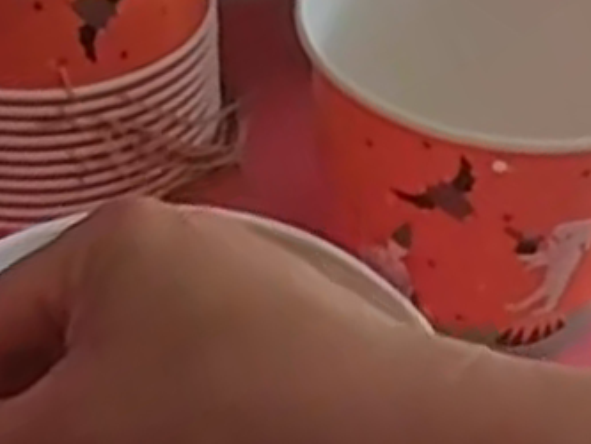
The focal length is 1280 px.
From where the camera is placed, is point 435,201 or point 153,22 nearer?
point 435,201

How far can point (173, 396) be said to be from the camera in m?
0.298

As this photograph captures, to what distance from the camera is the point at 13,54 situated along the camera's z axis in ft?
1.761

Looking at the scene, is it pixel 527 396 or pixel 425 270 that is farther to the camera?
pixel 425 270

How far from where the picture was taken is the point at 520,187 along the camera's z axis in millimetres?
465

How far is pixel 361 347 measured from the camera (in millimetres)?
290

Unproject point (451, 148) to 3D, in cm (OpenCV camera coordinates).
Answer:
(5.6, -2.6, 45.8)

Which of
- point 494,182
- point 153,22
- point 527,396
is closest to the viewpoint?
point 527,396

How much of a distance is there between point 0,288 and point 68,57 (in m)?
0.218

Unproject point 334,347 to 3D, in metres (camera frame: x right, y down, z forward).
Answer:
(0.009, 0.028, 0.291)

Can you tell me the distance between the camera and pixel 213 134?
63.0 centimetres

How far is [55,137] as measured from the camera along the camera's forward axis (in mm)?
559

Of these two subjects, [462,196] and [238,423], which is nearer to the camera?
[238,423]

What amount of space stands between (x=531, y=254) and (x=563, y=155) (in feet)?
0.169

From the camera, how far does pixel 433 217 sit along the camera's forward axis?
0.485 metres

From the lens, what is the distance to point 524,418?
0.923ft

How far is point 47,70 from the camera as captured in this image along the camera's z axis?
1.774 ft

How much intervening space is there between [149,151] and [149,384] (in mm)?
287

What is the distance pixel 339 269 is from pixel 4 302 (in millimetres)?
106

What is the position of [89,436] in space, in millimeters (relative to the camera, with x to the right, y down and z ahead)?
(-48, 50, 308)

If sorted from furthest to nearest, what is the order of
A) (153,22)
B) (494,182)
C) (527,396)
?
(153,22)
(494,182)
(527,396)

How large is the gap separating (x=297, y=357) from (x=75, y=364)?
0.188 feet

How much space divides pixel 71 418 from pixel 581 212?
23.8 cm
